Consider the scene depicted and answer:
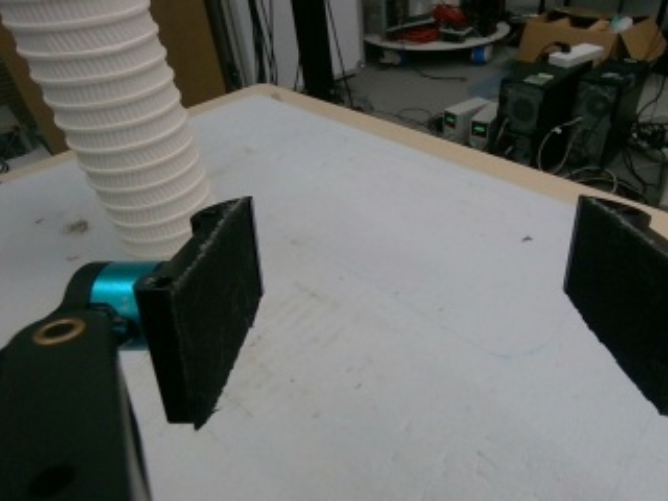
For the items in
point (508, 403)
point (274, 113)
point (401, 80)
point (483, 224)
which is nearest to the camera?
point (508, 403)

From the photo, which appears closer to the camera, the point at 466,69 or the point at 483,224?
the point at 483,224

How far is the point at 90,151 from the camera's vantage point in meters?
0.30

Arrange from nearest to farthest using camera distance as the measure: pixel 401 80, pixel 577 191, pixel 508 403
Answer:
pixel 508 403, pixel 577 191, pixel 401 80

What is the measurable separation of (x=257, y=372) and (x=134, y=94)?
192mm

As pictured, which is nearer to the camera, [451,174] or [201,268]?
[201,268]

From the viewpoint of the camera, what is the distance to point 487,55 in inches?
108.79

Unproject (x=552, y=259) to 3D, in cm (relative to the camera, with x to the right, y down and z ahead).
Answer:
(18.2, 0.8, 36.3)

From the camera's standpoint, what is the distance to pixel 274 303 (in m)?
0.36

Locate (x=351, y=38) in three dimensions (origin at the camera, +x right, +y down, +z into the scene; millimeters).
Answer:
(96, -1118, 2385)

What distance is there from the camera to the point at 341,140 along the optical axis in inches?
22.98

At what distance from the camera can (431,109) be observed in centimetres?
229.9

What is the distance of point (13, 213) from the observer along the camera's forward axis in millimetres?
523

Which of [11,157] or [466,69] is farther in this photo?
[466,69]

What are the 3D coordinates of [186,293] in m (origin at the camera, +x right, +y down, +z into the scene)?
(-0.024, 0.007, 0.077)

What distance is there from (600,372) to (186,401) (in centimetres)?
28.3

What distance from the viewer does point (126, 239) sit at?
349 mm

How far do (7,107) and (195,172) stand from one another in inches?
89.82

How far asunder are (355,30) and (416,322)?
237.9 cm

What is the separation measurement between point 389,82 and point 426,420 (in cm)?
264.7

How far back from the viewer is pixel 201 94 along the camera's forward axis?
6.591 feet

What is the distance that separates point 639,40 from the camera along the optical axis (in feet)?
6.80

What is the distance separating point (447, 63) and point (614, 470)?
2976mm
